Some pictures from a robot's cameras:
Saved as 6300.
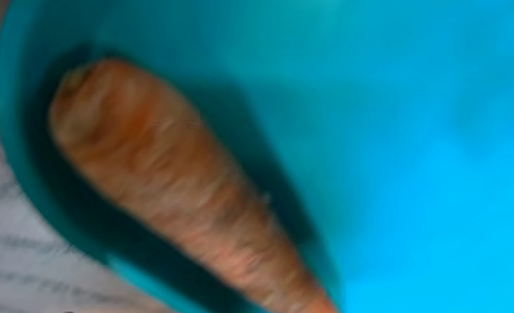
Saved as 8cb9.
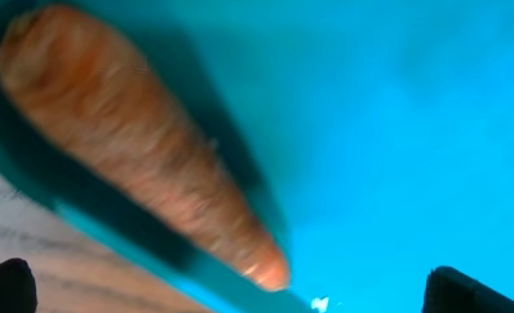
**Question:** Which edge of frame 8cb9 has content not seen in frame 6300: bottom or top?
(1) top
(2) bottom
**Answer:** (2) bottom

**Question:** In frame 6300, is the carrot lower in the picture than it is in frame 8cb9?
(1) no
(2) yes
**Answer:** (2) yes

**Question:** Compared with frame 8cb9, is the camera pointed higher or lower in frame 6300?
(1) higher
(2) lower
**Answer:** (1) higher

